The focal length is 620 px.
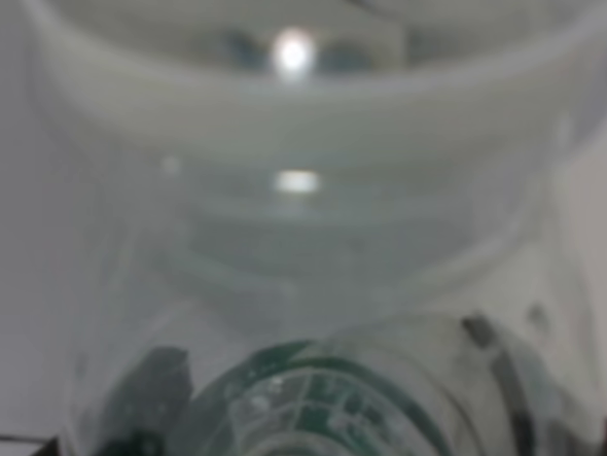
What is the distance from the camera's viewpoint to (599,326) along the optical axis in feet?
0.896

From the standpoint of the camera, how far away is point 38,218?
0.956 feet

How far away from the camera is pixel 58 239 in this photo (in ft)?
0.961

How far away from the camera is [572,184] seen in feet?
0.998

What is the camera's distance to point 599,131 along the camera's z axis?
11.84 inches

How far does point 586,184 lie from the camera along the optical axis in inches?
11.80

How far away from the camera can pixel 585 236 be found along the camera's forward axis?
292 millimetres

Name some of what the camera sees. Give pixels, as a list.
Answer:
- drink (306,326)

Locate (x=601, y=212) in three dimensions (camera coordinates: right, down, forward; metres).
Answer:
(0.137, -0.007, 0.290)

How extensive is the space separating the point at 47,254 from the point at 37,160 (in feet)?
0.144

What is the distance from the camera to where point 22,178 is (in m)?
0.287

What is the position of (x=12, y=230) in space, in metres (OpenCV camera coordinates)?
(-0.134, 0.001, 0.292)
